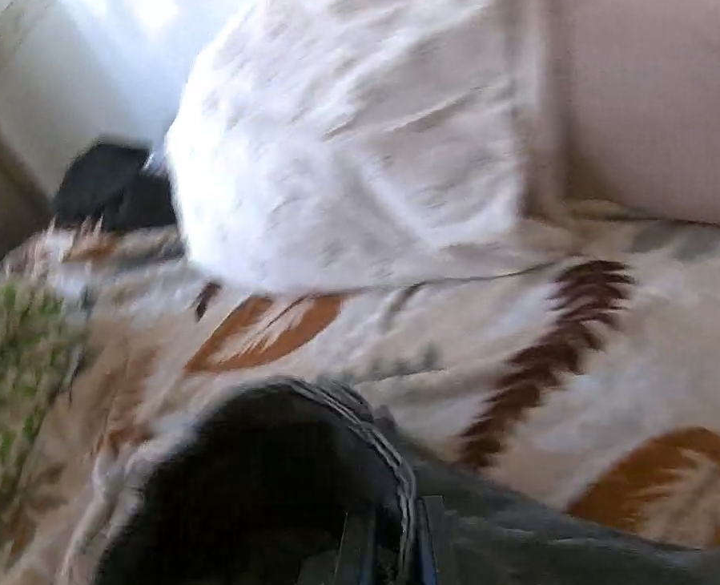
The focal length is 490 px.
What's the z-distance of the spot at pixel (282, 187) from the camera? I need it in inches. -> 15.6 inches
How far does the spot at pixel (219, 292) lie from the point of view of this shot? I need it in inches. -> 20.6 inches
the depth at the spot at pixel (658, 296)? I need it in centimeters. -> 30.0 centimeters
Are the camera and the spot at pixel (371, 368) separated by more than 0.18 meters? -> yes
